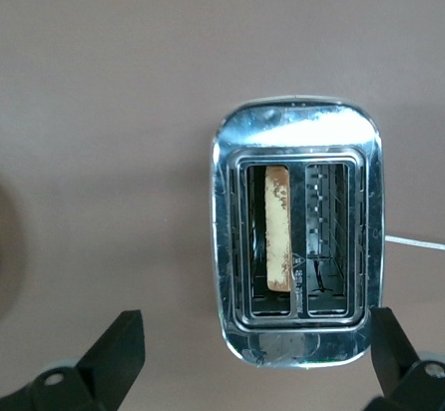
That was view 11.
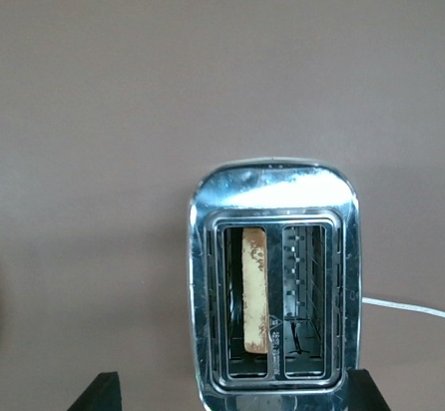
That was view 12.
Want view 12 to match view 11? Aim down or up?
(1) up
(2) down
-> (2) down
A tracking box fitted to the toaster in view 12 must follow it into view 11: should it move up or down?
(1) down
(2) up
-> (2) up
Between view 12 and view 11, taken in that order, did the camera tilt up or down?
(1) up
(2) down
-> (2) down
